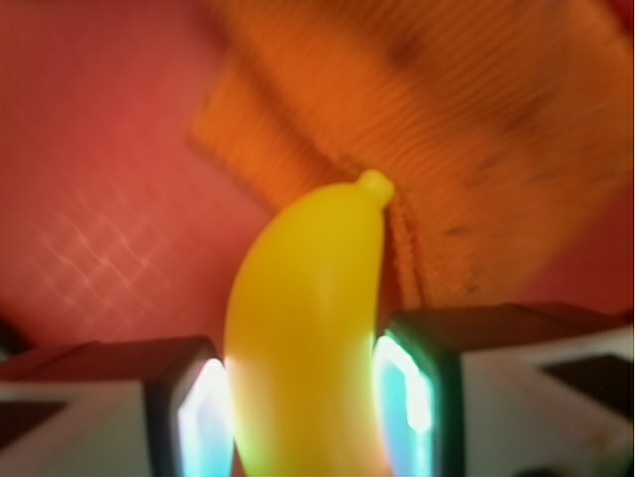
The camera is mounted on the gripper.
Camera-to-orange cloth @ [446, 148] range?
2.5 inches

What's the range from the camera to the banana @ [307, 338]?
2.6 inches

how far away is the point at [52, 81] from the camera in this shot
3.1 inches

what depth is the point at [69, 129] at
3.1 inches

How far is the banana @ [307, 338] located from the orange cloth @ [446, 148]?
1.8 inches

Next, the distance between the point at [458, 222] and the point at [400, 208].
0.5 inches

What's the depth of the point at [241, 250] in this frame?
3.4 inches

